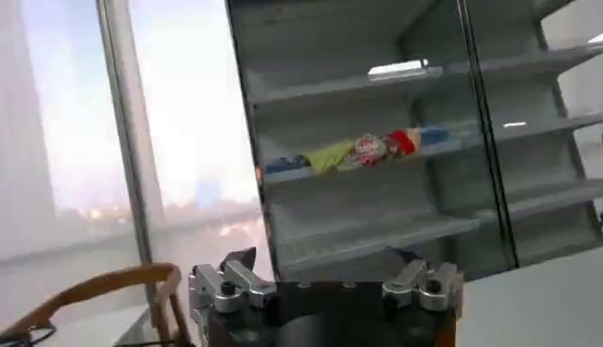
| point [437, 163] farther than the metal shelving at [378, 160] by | 37 cm |
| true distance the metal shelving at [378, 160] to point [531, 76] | 123 cm |
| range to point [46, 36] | 172 cm |
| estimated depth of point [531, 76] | 177 cm |
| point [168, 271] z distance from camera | 151 cm |
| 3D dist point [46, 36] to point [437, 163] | 227 cm |
